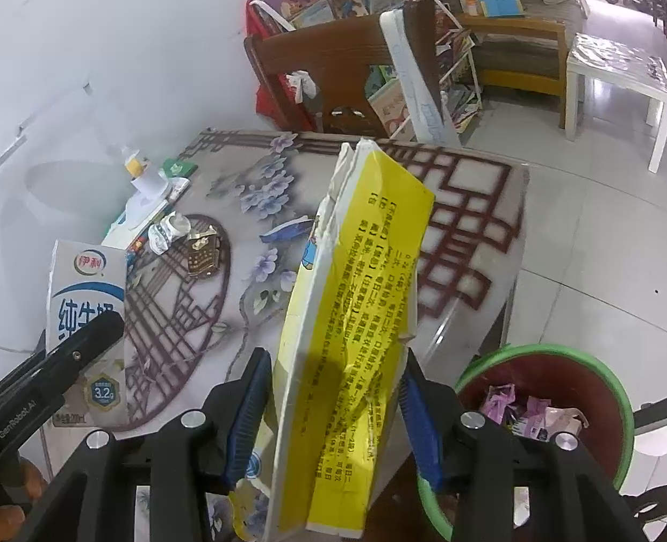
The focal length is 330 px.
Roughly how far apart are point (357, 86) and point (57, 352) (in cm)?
55.5

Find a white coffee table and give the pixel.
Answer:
(621, 70)

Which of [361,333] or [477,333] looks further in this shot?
[477,333]

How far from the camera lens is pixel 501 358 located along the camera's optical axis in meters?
0.327

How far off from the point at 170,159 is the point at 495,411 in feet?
3.247

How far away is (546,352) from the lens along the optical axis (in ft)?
1.006

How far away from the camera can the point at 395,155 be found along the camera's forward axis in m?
0.457

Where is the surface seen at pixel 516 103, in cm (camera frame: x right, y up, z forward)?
(107.7, 99.2, 155.1)

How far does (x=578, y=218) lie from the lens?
1.053 metres

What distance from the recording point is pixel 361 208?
0.090 meters

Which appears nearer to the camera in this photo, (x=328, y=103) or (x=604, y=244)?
(x=328, y=103)

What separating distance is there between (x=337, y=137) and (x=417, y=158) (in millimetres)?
184

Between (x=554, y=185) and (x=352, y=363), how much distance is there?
4.930ft

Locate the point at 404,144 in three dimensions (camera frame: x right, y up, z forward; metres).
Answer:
(0.107, 0.190, 0.463)

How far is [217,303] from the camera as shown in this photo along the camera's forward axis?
17.19 inches

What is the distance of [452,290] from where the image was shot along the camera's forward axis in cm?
31.4

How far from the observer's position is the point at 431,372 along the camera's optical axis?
0.932 feet

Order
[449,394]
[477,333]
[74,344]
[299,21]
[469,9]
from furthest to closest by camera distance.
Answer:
[469,9], [299,21], [477,333], [74,344], [449,394]
